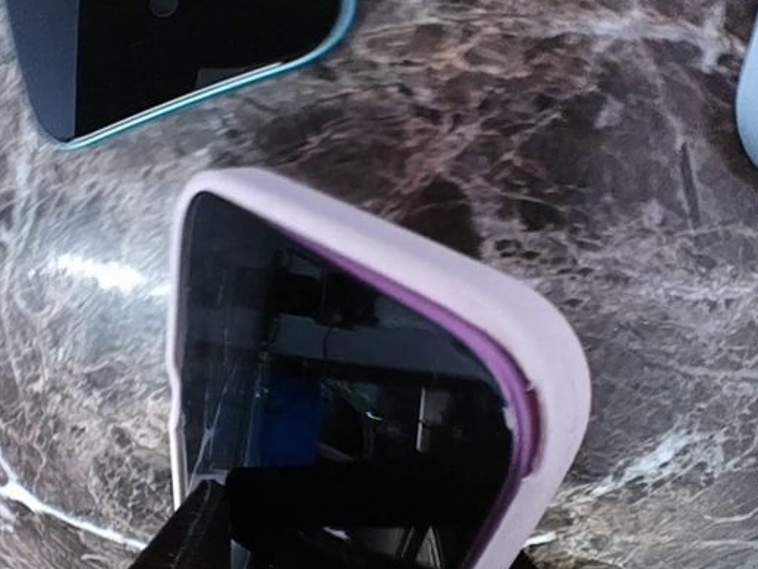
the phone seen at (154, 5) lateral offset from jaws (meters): 0.032 to the left
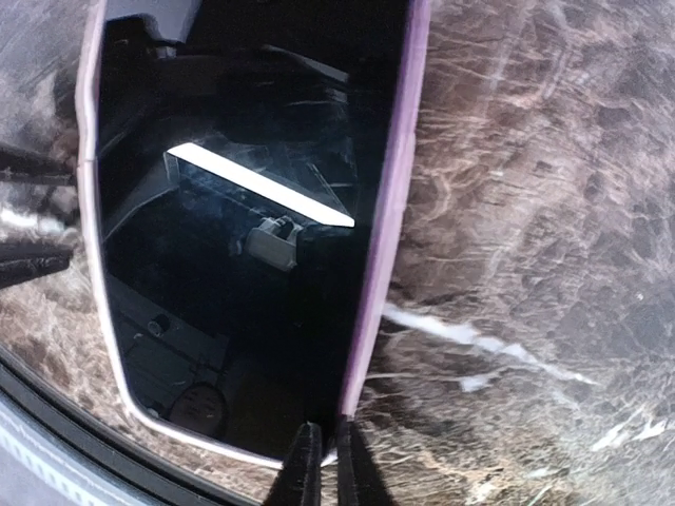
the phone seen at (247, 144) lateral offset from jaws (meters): 0.018 to the left
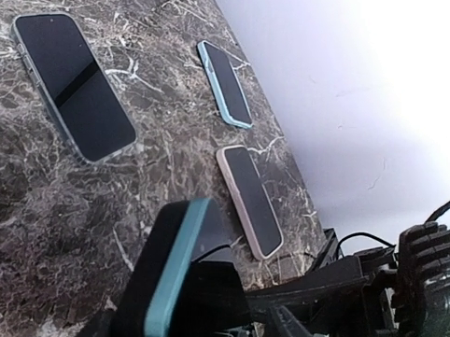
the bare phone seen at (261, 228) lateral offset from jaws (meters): 0.093 to the right
